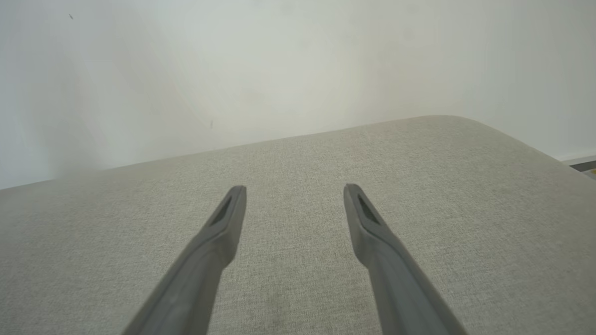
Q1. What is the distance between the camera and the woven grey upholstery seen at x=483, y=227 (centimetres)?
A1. ~19.2 cm

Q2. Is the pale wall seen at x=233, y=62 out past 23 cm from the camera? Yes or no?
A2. yes

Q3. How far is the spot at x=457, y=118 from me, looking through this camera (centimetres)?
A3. ~42.8 cm

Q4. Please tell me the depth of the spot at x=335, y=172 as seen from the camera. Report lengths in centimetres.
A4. ~28.6 cm

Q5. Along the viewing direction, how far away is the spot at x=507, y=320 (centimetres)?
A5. ~13.2 cm

